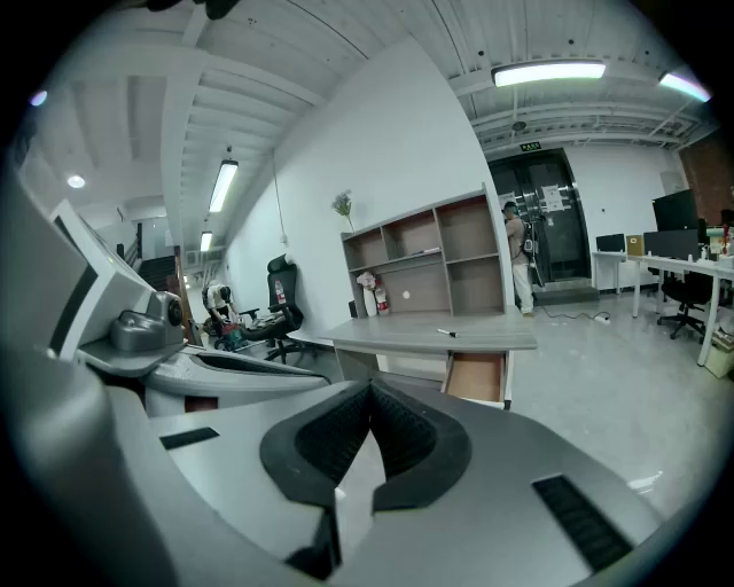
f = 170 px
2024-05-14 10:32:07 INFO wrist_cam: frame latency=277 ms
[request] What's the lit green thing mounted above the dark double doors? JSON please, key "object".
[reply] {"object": "exit sign"}
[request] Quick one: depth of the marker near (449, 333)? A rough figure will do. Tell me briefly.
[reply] I'd say 2 ft.
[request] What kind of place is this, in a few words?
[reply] An indoor office or workshop
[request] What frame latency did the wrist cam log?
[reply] The wrist cam logged a frame latency of 277 ms.
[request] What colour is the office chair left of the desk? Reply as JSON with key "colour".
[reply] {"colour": "black"}
